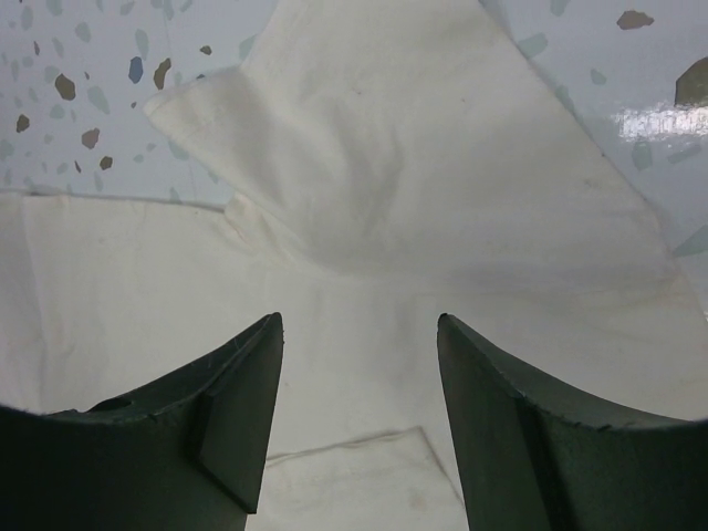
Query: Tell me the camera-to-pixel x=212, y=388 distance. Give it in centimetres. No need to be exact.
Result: 8 centimetres
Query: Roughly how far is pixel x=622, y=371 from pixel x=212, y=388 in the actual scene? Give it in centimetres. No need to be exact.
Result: 18 centimetres
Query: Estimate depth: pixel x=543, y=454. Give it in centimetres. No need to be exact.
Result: 6 centimetres
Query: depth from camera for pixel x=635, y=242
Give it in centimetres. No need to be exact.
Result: 18 centimetres
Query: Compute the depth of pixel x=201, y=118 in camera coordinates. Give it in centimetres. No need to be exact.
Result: 23 centimetres
